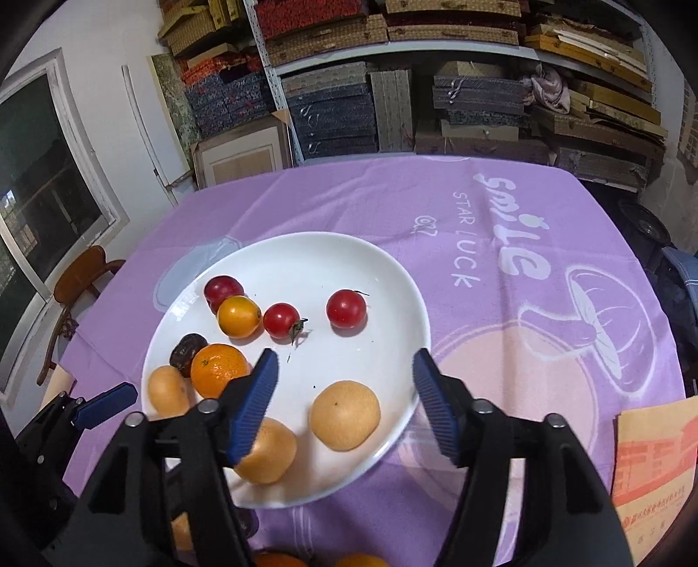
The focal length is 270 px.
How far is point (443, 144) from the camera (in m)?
0.972
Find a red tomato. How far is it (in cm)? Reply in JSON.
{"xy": [346, 309], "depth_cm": 19.9}
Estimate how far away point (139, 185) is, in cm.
102.0
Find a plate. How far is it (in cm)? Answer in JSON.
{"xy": [306, 253], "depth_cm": 27.6}
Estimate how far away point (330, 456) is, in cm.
14.5
